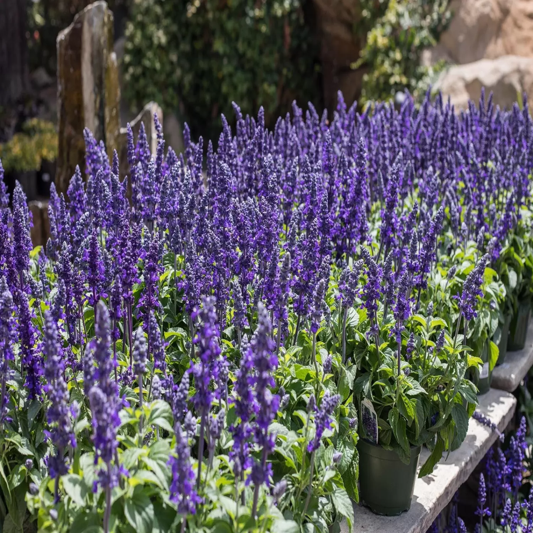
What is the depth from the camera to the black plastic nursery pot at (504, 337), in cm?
483.6
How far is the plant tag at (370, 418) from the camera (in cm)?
305.1
